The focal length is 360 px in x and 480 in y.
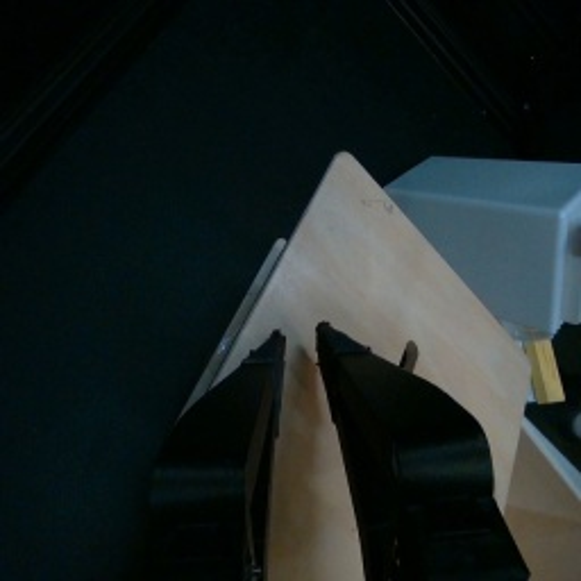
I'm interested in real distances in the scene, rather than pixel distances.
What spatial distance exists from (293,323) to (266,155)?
0.574 ft

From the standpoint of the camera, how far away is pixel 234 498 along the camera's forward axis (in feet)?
0.227

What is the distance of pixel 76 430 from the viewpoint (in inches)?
8.58

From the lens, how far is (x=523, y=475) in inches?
10.44

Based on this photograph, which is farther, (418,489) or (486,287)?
(486,287)

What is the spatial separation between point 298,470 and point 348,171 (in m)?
0.114

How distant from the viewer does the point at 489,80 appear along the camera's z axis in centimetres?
45.3

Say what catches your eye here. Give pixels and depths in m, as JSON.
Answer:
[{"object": "wooden box", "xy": [386, 318], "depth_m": 0.179}]

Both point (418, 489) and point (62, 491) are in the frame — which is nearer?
point (418, 489)

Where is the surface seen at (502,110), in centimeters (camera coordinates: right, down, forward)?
(27.2, -17.8, 45.4)

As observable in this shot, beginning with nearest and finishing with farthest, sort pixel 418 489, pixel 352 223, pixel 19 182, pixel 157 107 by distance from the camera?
1. pixel 418 489
2. pixel 352 223
3. pixel 19 182
4. pixel 157 107

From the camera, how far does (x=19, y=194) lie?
224 mm

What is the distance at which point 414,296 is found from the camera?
189mm

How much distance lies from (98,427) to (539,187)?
313 millimetres

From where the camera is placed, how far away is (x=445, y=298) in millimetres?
197

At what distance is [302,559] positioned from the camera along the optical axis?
0.141m

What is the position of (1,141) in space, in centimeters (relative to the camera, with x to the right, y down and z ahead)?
(-17.2, -6.7, 20.8)

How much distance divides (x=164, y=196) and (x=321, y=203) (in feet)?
0.461
